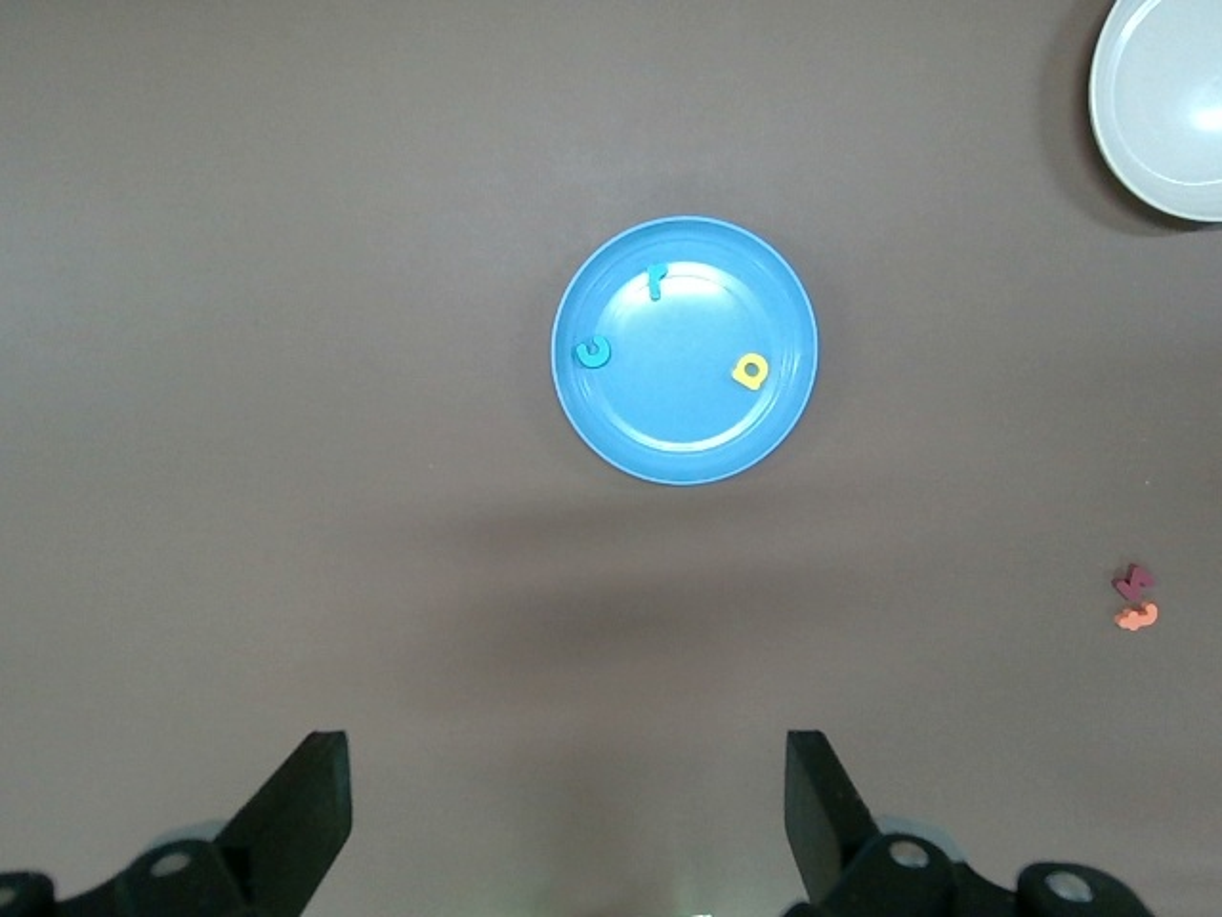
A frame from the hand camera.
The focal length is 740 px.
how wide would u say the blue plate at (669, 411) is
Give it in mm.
Close to 198 millimeters.

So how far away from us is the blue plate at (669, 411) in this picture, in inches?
Estimated at 22.7 inches.

